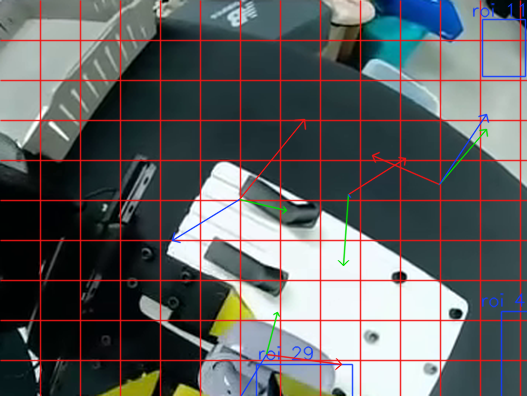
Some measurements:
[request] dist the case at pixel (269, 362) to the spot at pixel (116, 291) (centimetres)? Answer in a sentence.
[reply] distance from the case at pixel (269, 362) to the spot at pixel (116, 291) is roughly 7.5cm
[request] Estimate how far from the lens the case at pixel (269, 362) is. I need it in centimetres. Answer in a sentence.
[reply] From where the picture was taken, the case at pixel (269, 362) is about 10.2cm away.
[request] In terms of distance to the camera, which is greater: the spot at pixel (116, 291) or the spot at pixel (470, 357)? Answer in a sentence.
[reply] Looking at the spot at pixel (116, 291) and the spot at pixel (470, 357), the one further back is the spot at pixel (470, 357).
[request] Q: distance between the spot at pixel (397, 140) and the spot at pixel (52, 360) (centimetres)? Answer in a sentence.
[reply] The segment joining the spot at pixel (397, 140) and the spot at pixel (52, 360) has a length of 35.9cm.
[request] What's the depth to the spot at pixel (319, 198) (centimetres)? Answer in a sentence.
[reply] The range from the camera to the spot at pixel (319, 198) is 29.6cm.
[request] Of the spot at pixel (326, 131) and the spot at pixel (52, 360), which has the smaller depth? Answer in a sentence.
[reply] Between the spot at pixel (326, 131) and the spot at pixel (52, 360), the lens is nearest to the spot at pixel (52, 360).
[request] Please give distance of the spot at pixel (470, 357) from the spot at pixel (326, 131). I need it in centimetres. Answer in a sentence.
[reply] The distance from the spot at pixel (470, 357) to the spot at pixel (326, 131) is 29.0cm.
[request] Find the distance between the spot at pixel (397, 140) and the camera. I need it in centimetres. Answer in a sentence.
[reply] The spot at pixel (397, 140) lies at roughly 32.2cm from the camera.
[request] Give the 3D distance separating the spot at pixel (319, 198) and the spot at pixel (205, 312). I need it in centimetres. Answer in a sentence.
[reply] The actual distance between the spot at pixel (319, 198) and the spot at pixel (205, 312) is close to 20.0cm.
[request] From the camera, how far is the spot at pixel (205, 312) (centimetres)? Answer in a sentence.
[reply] The spot at pixel (205, 312) has a depth from the camera of 11.7cm.
